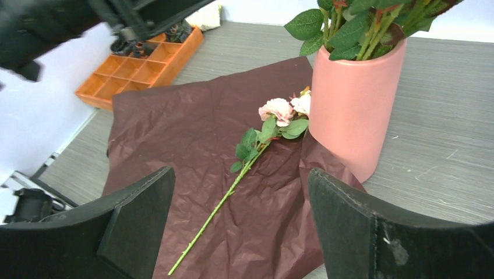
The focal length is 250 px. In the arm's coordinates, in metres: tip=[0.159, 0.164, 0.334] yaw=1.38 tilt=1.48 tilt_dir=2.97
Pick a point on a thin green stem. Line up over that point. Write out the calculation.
Thin green stem: at (246, 168)
Going straight down, the gripper lands at: (285, 254)
Gap right in the picture: about -0.067 m
Gap up in the picture: about 0.173 m
Picture right, in the arm's axes = (cos(yaw), sin(yaw)) = (cos(1.38), sin(1.38)) = (0.190, 0.982)
Picture up, in the arm's axes = (-sin(yaw), cos(yaw)) = (-0.982, 0.190)
Move = gap right * picture right + gap up * picture up = -0.067 * (0.190, 0.982) + 0.173 * (-0.982, 0.190) = (-0.183, -0.033) m
New position = tip + move = (0.159, 0.164) + (-0.183, -0.033) = (-0.024, 0.131) m
Distance to move = sqrt((-0.183)^2 + (-0.033)^2) = 0.186 m
Lined up before moving (within 0.02 m)? 0.186 >= 0.02, so no
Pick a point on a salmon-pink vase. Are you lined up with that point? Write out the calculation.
Salmon-pink vase: at (354, 88)
Going straight down, the gripper lands at: (285, 254)
Gap right in the picture: about 0.105 m
Gap up in the picture: about 0.128 m
Picture right, in the arm's axes = (cos(yaw), sin(yaw)) = (cos(1.38), sin(1.38)) = (0.190, 0.982)
Picture up, in the arm's axes = (-sin(yaw), cos(yaw)) = (-0.982, 0.190)
Move = gap right * picture right + gap up * picture up = 0.105 * (0.190, 0.982) + 0.128 * (-0.982, 0.190) = (-0.106, 0.127) m
New position = tip + move = (0.159, 0.164) + (-0.106, 0.127) = (0.053, 0.291) m
Distance to move = sqrt((-0.106)^2 + 0.127^2) = 0.165 m
Lined up (within 0.02 m)? 0.165 >= 0.02, so no
